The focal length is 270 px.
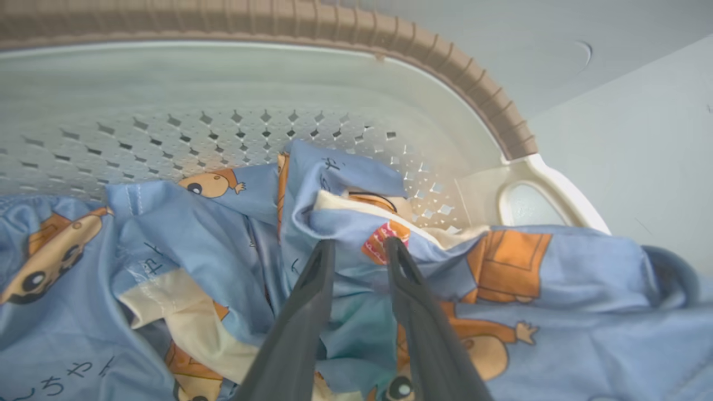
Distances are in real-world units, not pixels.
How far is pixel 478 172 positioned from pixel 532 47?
0.248 feet

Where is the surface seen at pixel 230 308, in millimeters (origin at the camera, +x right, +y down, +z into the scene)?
(-57, 44, 124)

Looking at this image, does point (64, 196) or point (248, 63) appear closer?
point (248, 63)

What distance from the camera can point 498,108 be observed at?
0.108m

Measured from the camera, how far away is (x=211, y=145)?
13.0cm

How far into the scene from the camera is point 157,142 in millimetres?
114

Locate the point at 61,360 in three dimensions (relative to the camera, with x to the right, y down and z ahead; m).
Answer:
(-0.130, 0.067, 0.113)

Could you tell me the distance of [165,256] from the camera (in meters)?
0.132

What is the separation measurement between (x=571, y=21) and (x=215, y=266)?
0.204 meters

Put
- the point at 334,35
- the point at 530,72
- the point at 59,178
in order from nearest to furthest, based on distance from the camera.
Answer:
1. the point at 334,35
2. the point at 59,178
3. the point at 530,72

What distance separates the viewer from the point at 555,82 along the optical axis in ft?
0.649

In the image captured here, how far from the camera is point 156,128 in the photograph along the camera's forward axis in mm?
105

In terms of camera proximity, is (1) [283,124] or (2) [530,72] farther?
(2) [530,72]

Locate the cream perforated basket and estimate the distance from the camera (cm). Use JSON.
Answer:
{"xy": [223, 83], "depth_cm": 9.2}

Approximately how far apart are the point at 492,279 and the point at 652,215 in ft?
1.287

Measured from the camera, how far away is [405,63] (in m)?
0.098

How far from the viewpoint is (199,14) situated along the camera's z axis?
0.238 feet

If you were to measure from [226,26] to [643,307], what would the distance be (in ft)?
0.479
